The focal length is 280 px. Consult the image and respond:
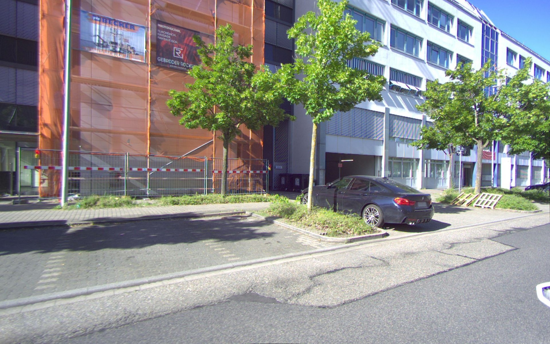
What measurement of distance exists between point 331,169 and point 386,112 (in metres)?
7.76

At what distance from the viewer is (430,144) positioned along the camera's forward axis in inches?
897

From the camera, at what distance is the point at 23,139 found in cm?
1384

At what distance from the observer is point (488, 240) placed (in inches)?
259

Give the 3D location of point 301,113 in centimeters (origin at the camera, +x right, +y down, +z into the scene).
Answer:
(183, -446, 2144)

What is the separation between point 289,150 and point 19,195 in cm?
1610

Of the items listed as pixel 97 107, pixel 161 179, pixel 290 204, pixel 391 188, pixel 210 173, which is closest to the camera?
pixel 391 188

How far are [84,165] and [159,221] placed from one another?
6.44m

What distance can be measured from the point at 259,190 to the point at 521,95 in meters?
13.7

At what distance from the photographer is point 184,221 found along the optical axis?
7.64 m

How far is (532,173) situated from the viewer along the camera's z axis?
141 ft

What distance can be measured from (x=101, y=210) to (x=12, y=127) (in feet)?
27.3

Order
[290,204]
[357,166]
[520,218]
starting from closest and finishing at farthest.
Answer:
[290,204] < [520,218] < [357,166]

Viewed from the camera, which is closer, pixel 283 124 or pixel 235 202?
pixel 235 202

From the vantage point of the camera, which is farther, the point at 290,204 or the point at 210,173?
the point at 210,173

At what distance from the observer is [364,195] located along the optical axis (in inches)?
320

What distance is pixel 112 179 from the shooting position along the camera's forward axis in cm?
1334

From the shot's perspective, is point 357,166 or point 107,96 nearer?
point 107,96

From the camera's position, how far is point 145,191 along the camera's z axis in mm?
14069

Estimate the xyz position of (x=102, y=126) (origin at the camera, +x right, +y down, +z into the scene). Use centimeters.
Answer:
(-745, -194, 1205)

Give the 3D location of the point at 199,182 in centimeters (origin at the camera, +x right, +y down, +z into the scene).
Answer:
(-425, 45, 1545)

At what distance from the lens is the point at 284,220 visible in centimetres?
764

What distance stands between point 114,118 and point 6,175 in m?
5.97
